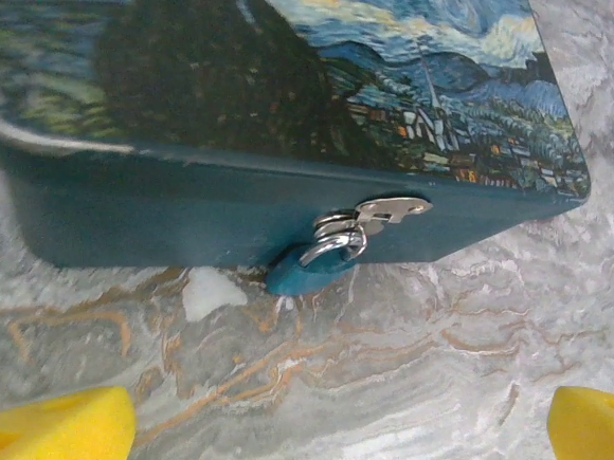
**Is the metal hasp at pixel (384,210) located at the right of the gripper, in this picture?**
Yes

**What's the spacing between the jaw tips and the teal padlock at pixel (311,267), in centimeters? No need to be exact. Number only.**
5

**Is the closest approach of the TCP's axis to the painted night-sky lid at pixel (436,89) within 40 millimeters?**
No

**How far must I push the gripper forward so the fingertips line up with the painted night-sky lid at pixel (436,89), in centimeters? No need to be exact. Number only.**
6

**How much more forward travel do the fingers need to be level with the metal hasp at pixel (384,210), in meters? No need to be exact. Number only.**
0.04

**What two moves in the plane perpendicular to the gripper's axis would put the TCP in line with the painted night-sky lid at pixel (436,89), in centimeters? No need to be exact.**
right by 3, up by 6

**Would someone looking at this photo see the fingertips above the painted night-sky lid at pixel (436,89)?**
No

